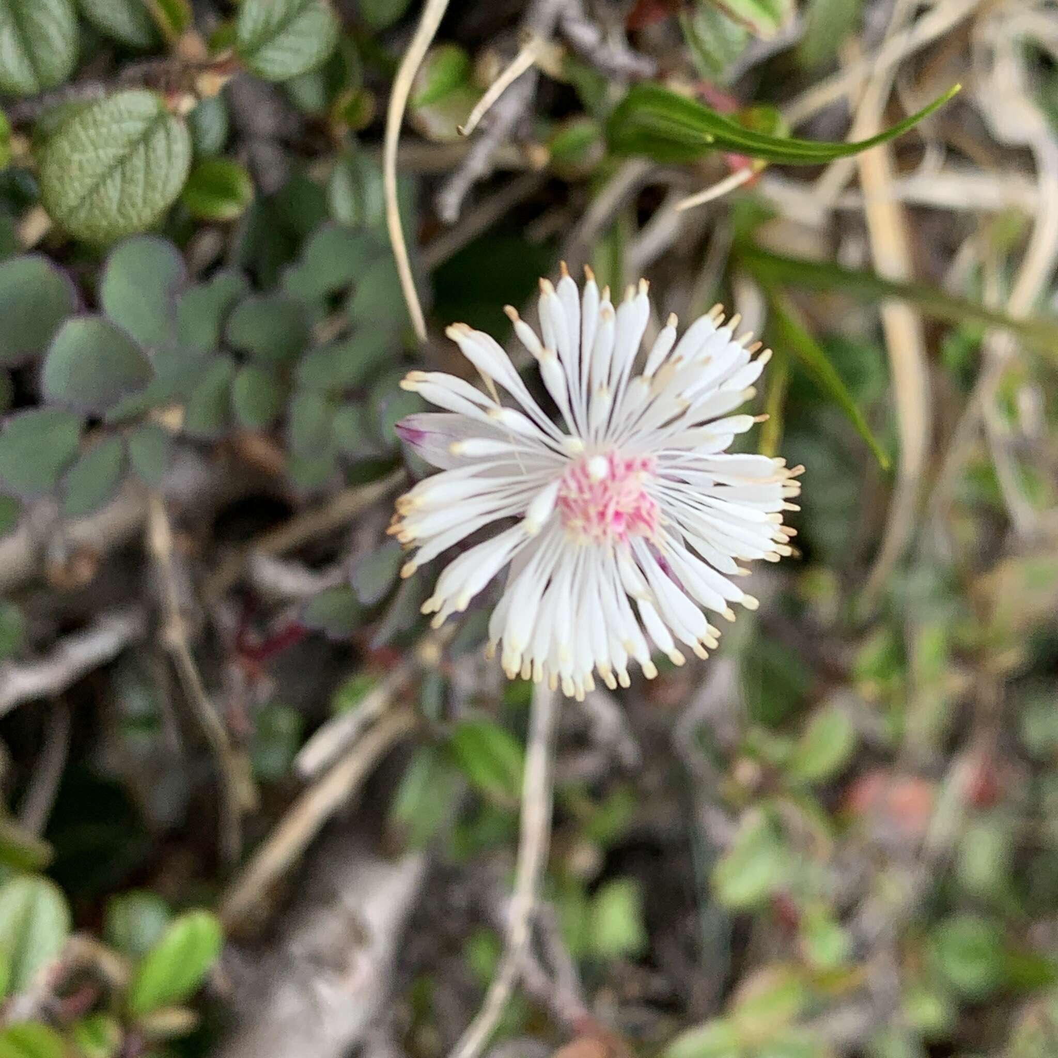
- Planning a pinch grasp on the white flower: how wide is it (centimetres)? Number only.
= 1.5
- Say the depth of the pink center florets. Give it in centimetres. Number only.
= 5.4
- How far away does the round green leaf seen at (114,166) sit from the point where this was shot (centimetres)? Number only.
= 5.3
